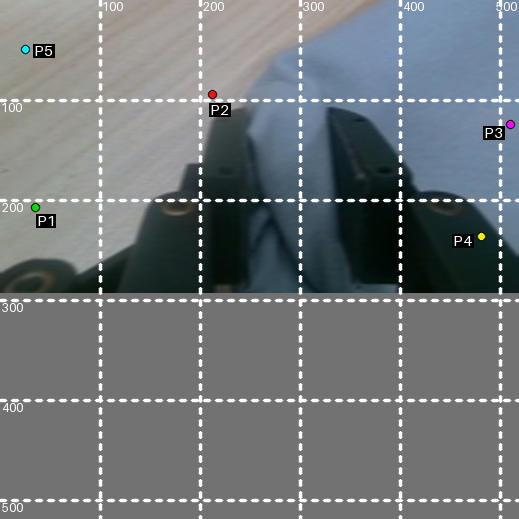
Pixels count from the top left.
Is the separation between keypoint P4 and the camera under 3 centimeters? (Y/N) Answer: N
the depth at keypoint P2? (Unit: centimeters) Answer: Along the camera's viewing axis, keypoint P2 is 11.9 centimeters out.
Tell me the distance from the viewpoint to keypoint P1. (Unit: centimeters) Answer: The estimated depth of keypoint P1 from the camera is 10.3 centimeters.
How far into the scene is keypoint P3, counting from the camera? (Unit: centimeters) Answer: The range from the camera to keypoint P3 is 12.3 centimeters.
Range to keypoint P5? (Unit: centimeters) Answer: As far as I can tell, keypoint P5 is 11.8 centimeters from the camera.
